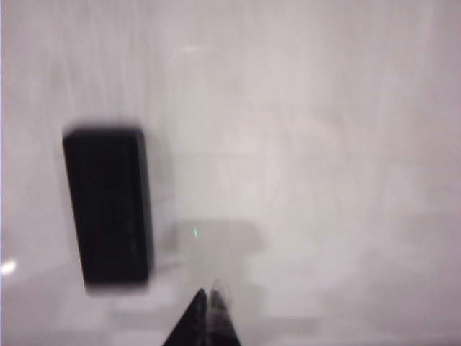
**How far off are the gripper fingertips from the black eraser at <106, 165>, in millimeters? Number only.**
149

